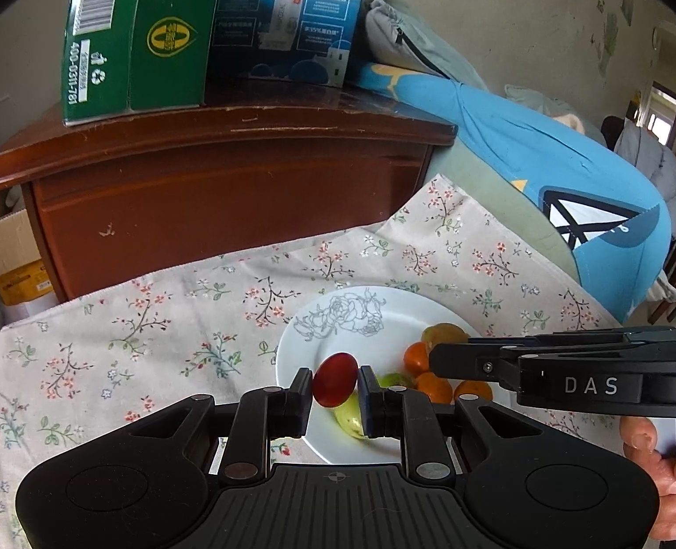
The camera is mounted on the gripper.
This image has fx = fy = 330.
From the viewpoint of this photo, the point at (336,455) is 188 mm away.
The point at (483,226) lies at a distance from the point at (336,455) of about 298 mm.
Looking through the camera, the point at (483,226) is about 358 mm away.
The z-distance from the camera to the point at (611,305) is 252 mm.
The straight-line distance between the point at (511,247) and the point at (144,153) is 368 mm.
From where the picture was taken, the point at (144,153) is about 212 mm away.
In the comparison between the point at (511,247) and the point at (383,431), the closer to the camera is the point at (383,431).
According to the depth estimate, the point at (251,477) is 54 mm from the camera.
